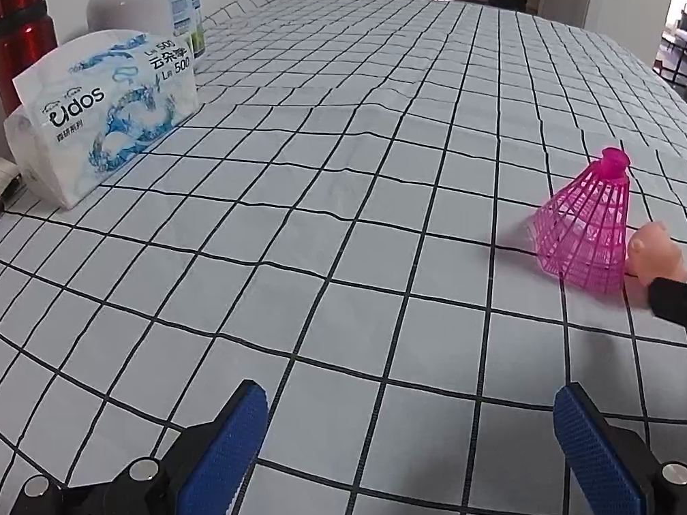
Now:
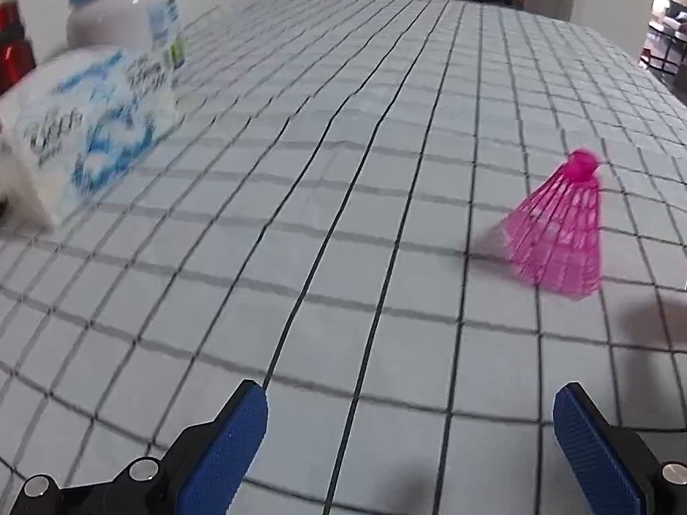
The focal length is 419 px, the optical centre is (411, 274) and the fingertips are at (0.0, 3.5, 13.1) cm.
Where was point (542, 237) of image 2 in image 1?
[568, 232]
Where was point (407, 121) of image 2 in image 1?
[430, 117]
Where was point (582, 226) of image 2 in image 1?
[609, 223]
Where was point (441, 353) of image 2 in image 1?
[469, 340]
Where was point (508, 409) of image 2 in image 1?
[537, 397]
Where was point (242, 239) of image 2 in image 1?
[265, 223]
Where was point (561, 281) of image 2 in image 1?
[587, 274]
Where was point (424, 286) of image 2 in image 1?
[451, 275]
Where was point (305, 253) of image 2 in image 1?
[330, 239]
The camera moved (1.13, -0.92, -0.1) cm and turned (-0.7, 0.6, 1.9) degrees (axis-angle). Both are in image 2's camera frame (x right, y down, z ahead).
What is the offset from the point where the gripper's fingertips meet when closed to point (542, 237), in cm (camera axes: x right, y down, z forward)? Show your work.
Match in image 1: (568, 232)
Lens distortion: too large to triangulate
Estimated depth ≈ 21.1 cm
Right of the camera ≈ 6.8 cm
Down from the camera ≈ -2.0 cm
From the fingertips = (right, down, depth) - fingertips = (6.8, -2.0, 21.1) - (0.0, 3.5, 13.1) = (6.8, -5.5, 8.0) cm
Between the fingers? no
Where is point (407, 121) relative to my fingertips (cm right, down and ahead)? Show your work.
Match in image 1: (430, 117)
Lens distortion: too large to triangulate
Estimated depth ≈ 33.7 cm
Right of the camera ≈ -0.3 cm
Down from the camera ≈ -12.9 cm
From the fingertips = (right, down, depth) - fingertips = (-0.3, -12.9, 33.7) - (0.0, 3.5, 13.1) = (-0.3, -16.4, 20.6) cm
Between the fingers? no
